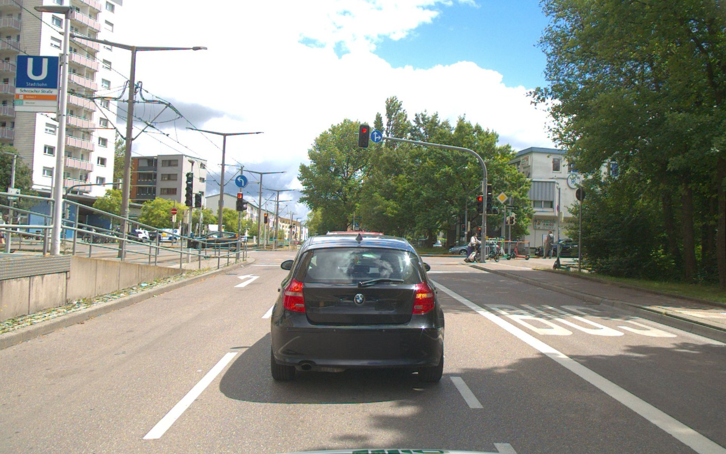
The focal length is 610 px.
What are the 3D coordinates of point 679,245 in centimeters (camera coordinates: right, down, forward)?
(1065, 73, 2095)

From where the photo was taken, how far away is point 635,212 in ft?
72.8

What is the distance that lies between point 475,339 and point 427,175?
5090 centimetres

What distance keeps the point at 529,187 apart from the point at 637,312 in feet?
155

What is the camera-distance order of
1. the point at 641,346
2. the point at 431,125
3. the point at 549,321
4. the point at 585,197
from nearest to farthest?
the point at 641,346
the point at 549,321
the point at 585,197
the point at 431,125

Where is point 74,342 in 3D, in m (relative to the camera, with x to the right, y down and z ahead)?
(-3.89, 1.49, 8.07)

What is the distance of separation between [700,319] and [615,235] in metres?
11.6

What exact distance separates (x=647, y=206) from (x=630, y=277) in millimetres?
2304

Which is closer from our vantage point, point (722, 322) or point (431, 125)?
point (722, 322)

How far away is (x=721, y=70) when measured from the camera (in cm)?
1526

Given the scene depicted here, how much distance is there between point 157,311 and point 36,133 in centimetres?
7947

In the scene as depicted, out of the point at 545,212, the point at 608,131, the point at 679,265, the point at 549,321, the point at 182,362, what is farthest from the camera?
the point at 545,212

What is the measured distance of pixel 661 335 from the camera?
30.6 feet

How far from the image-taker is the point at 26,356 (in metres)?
7.04

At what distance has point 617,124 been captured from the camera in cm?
1510

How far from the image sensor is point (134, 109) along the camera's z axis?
2897 centimetres

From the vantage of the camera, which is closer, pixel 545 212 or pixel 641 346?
pixel 641 346

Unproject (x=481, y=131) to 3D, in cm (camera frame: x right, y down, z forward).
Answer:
(1112, -863, 6026)

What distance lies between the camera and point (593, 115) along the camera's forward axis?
1568 cm

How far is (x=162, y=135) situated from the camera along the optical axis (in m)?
29.0

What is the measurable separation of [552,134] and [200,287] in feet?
47.8

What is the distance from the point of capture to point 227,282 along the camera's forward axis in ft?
56.8
